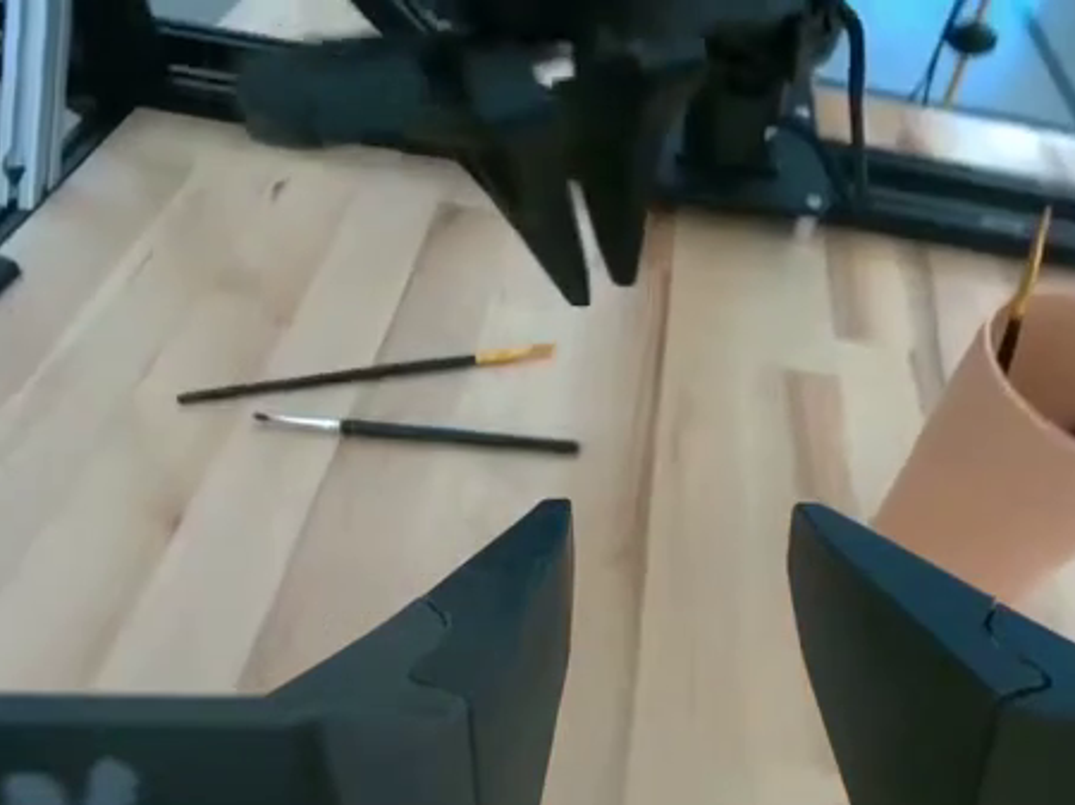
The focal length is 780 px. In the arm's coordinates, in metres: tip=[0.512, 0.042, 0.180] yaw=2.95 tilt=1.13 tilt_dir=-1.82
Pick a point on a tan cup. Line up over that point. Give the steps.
Tan cup: pixel (1035, 440)
Going straight down, the gripper lands: below the picture
Error right in the picture ~ 0.115 m
Error up in the picture ~ 0.090 m
Picture right, in the arm's axes = (cos(yaw), sin(yaw)) = (cos(2.95), sin(2.95)) = (-0.982, 0.190)
Picture up, in the arm's axes = (-sin(yaw), cos(yaw)) = (-0.190, -0.982)
Move = error right * picture right + error up * picture up = 0.115 * (-0.982, 0.190) + 0.090 * (-0.190, -0.982) = (-0.130, -0.067) m
Target = tip + move = (0.512, 0.042) + (-0.130, -0.067) = (0.382, -0.025) m
Length of the move = sqrt((-0.130)**2 + (-0.067)**2) = 0.146 m
Lined up already (within 0.02 m)? 0.146 >= 0.02, so no
